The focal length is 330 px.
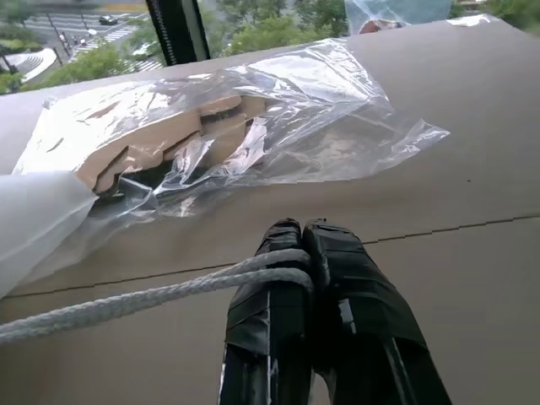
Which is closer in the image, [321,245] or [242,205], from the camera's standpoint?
[321,245]

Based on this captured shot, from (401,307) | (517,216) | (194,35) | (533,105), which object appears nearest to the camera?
(401,307)

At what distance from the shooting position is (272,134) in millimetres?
250

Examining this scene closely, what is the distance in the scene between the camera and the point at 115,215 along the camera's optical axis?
0.237 m

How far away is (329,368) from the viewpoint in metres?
0.062

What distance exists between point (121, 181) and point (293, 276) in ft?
0.717

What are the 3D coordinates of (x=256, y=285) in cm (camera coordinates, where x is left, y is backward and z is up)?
(0.2, -6.5, -1.6)

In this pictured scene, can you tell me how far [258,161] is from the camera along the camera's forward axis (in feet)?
0.789

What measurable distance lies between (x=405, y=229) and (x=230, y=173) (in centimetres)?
12.2

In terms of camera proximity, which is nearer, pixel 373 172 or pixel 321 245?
pixel 321 245

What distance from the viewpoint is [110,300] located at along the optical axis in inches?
2.42

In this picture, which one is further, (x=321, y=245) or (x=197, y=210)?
(x=197, y=210)

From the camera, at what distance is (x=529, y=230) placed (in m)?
0.182

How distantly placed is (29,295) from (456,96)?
36.5cm

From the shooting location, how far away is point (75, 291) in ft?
0.681

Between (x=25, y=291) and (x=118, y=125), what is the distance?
15.5 centimetres

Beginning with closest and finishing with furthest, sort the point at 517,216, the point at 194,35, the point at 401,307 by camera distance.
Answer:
the point at 401,307 → the point at 517,216 → the point at 194,35

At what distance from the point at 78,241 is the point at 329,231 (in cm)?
20.7

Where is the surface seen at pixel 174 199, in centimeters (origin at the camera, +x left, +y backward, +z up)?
(6.5, -23.7, 0.2)

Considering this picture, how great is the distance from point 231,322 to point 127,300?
0.020 meters

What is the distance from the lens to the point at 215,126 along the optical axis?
10.33 inches

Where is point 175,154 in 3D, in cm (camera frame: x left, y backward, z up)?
(6.9, -25.4, 3.6)

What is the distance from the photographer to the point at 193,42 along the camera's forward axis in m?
0.821
